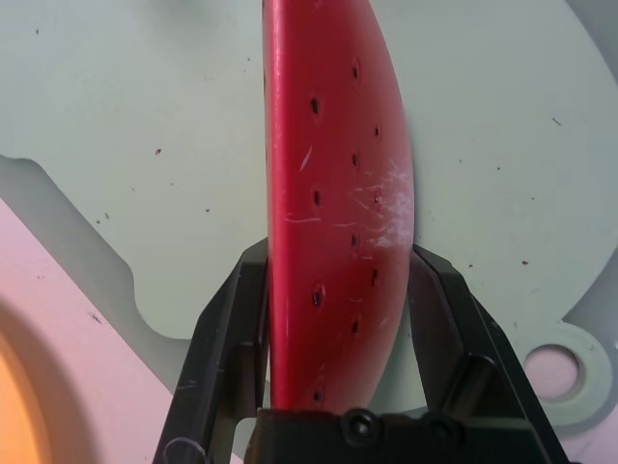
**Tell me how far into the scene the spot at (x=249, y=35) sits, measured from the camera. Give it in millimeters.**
139 millimeters

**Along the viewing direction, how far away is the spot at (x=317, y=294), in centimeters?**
8.2 centimeters

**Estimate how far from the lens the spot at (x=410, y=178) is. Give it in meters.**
0.118 meters

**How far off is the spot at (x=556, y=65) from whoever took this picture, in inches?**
4.6 inches

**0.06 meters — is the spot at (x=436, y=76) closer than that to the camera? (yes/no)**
No

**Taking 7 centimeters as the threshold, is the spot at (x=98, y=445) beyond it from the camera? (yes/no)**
Yes

